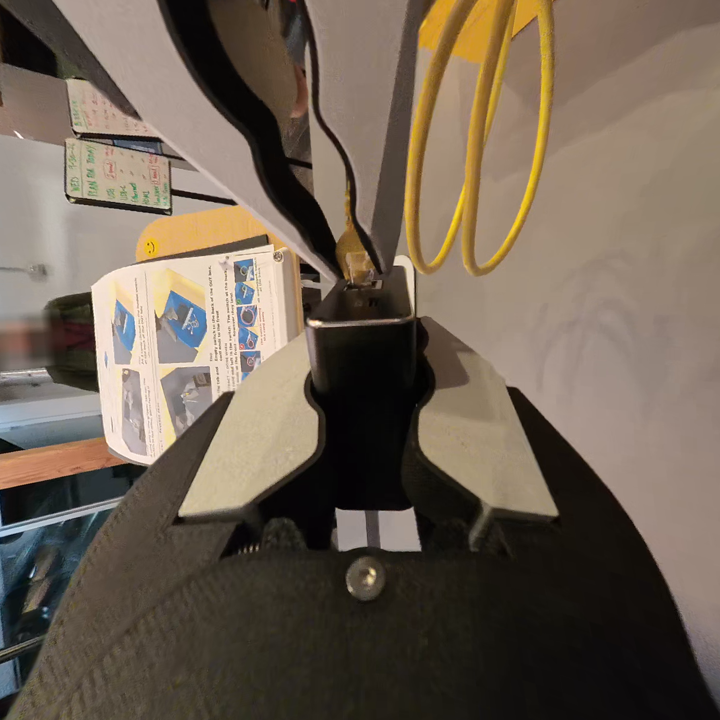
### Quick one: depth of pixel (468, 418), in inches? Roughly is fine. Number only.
3

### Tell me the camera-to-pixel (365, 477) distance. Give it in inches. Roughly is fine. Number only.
4

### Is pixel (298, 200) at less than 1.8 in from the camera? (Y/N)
N.

